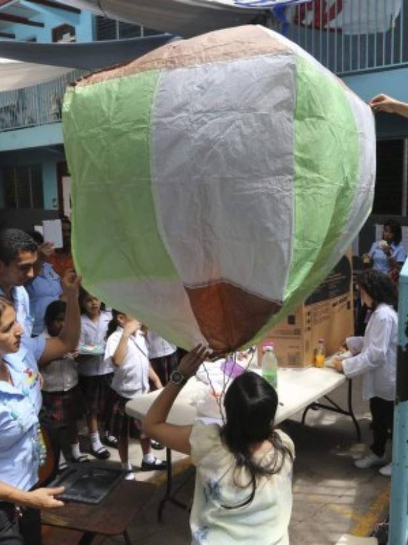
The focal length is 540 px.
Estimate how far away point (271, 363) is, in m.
3.455
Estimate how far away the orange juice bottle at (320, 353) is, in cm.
395.7
